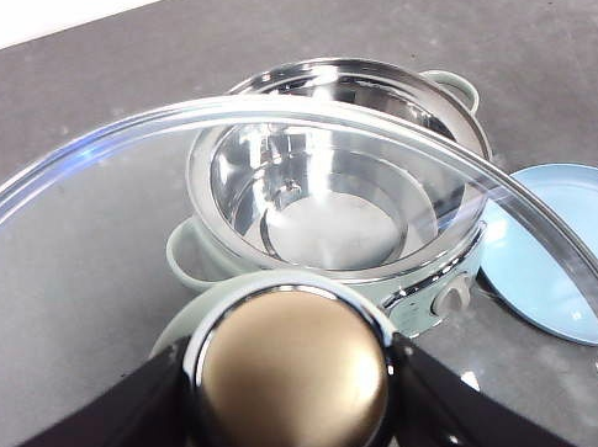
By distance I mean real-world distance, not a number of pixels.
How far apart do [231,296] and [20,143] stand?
63.8 centimetres

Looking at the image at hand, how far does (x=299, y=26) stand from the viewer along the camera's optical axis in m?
0.774

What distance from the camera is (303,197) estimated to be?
49.5 cm

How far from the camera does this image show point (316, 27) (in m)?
0.771

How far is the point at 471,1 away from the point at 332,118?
2.298 ft

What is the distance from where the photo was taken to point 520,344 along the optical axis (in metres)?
0.485

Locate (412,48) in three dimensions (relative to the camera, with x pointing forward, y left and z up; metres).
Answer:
(0.736, -0.147, 0.227)

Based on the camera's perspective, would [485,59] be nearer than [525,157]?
No

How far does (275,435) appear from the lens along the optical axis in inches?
3.96

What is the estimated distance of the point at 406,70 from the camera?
0.506 metres

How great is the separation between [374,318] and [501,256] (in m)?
0.456

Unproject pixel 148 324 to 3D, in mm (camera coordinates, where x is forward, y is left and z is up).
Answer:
(508, 138, -93)

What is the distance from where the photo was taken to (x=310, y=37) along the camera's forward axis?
75.8 cm

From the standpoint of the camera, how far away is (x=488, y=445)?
81mm

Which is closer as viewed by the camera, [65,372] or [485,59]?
[65,372]

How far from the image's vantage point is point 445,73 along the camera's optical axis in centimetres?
51.6

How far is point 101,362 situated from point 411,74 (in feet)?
1.227

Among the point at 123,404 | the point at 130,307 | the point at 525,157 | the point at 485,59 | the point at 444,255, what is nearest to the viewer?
the point at 123,404

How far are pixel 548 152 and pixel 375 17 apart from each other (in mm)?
308

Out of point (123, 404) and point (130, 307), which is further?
point (130, 307)

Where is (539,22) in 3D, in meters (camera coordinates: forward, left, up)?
(0.755, -0.317, 0.265)

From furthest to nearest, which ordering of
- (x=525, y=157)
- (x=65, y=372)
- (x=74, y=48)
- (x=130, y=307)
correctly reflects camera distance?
(x=74, y=48) > (x=525, y=157) > (x=130, y=307) > (x=65, y=372)

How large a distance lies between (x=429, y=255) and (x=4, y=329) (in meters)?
0.388
